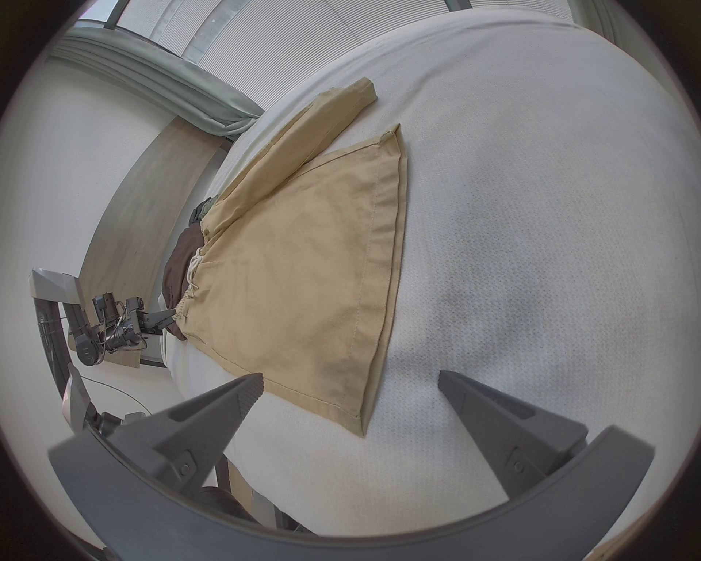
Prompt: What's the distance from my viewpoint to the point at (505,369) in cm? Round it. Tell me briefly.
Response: Maybe 7 centimetres.

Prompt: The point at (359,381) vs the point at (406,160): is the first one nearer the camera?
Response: yep

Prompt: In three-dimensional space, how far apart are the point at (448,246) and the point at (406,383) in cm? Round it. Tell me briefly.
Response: About 8 centimetres.

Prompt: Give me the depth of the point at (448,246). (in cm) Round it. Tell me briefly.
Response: 10 centimetres from the camera.

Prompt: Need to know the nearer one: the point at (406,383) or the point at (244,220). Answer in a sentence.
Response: Pretty sure it's the point at (406,383).

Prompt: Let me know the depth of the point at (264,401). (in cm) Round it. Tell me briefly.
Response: Close to 15 centimetres.

